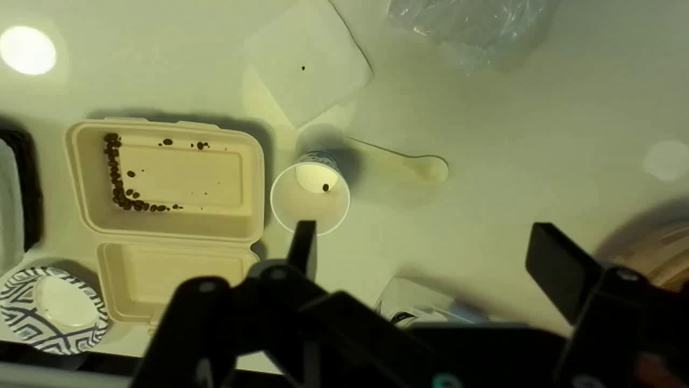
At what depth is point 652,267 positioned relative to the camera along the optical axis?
470mm

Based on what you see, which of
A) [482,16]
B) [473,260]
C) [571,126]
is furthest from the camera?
[473,260]

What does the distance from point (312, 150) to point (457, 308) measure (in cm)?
32.0

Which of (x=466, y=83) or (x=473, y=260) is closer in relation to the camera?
(x=466, y=83)

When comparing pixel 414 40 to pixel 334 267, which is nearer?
pixel 414 40

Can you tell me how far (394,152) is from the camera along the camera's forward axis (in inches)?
20.84

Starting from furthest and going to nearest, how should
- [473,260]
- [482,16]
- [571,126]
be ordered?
[473,260]
[571,126]
[482,16]

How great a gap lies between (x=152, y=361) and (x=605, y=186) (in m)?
0.613

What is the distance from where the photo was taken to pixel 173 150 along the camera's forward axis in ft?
1.723

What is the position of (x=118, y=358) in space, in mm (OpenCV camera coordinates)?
(-399, 283, 686)

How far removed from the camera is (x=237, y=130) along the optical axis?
0.521m

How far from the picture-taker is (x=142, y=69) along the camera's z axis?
0.493 m

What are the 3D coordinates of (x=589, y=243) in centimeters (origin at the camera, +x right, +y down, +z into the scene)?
(35.4, 6.9, 57.8)

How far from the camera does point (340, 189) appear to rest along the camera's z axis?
0.474 m

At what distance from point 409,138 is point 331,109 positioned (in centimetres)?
10.9

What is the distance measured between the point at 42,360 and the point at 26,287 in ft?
0.614

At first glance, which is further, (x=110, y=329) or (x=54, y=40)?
(x=110, y=329)

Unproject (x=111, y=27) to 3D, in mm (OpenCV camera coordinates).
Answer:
(-284, -203, 476)

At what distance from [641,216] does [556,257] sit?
547 mm

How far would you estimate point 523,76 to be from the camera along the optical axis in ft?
1.618

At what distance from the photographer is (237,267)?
58.5 centimetres

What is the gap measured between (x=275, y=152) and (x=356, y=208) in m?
0.137

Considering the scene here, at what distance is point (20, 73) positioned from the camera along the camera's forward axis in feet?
1.628
